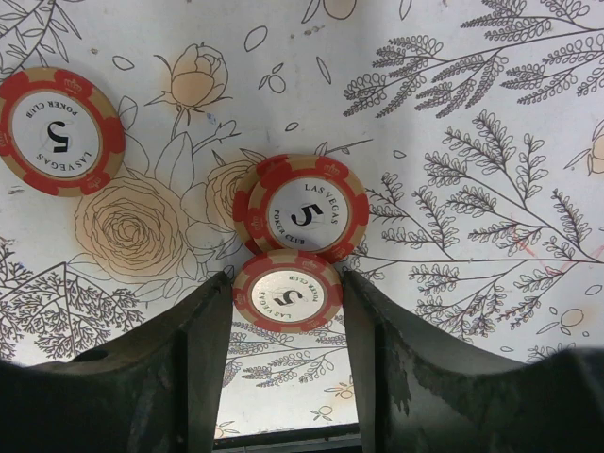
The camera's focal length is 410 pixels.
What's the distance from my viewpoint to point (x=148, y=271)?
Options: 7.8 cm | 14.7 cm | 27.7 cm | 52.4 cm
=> 14.7 cm
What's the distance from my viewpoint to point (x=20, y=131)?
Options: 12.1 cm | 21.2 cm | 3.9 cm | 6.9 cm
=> 12.1 cm
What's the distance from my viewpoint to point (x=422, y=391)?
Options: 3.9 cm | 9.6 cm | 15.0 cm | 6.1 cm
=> 6.1 cm
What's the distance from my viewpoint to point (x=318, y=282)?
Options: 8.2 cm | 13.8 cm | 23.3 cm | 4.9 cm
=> 13.8 cm
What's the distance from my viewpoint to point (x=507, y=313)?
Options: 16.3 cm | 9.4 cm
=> 16.3 cm
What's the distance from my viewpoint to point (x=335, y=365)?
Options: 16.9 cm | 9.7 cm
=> 16.9 cm
